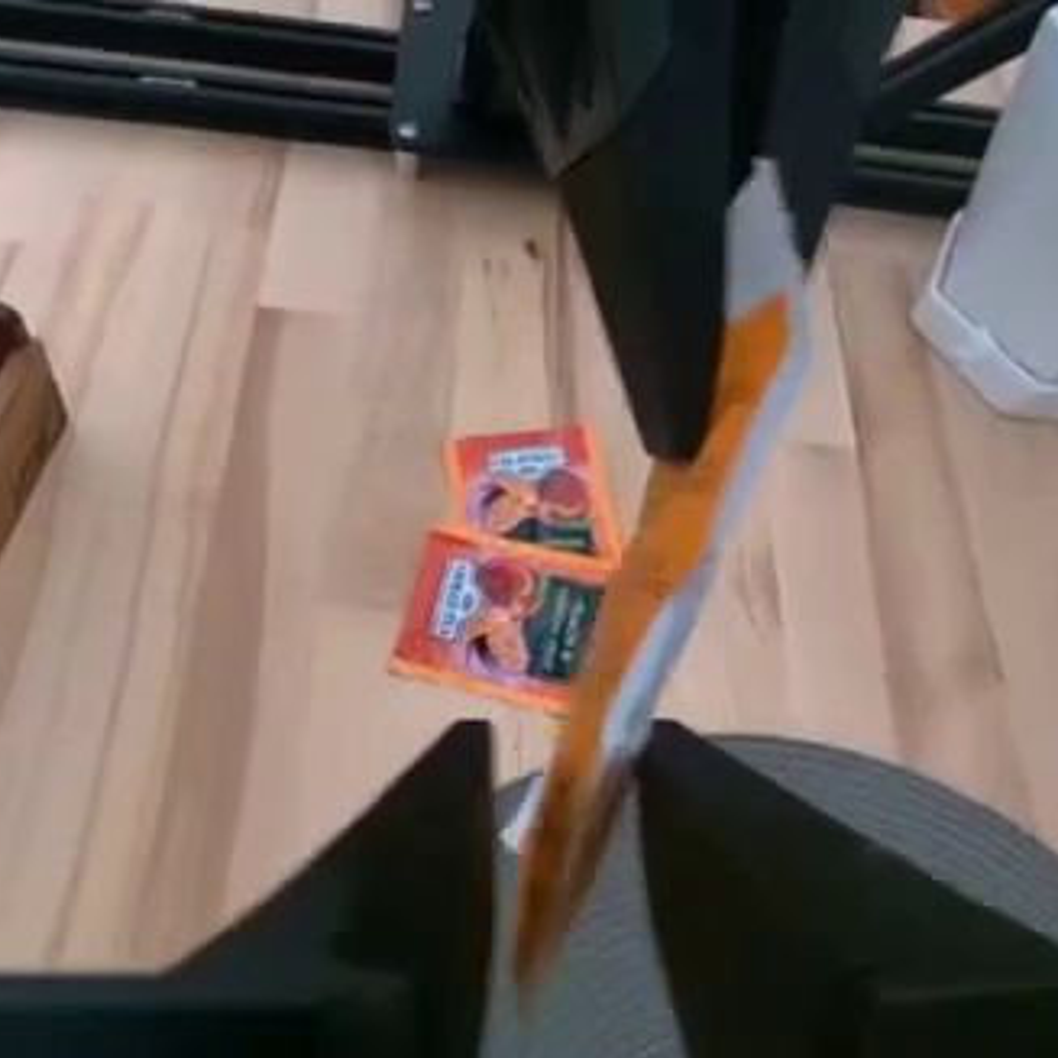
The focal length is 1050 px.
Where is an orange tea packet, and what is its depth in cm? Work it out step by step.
Position in the image: (525, 473)
Edge pixels: (455, 507), (606, 490)
Apparent size = √((606 − 455)² + (507 − 490)²) = 152 px
Physical size ≈ 6.4 cm
Depth = focal length × physical size ÷ apparent size = 1050 × 6.4 ÷ 152 = 44.2 cm
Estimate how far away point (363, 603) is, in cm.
40.8
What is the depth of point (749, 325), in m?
0.112
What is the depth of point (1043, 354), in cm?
46.8
